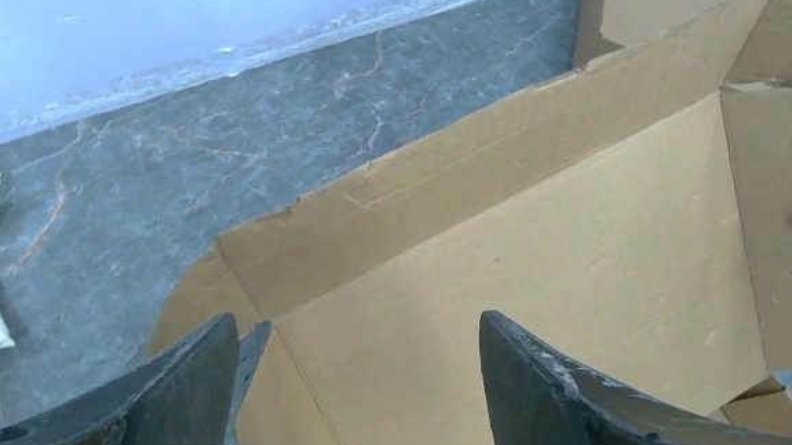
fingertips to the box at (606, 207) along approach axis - 10.7 cm
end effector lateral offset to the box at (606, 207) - Right by 12.6 cm
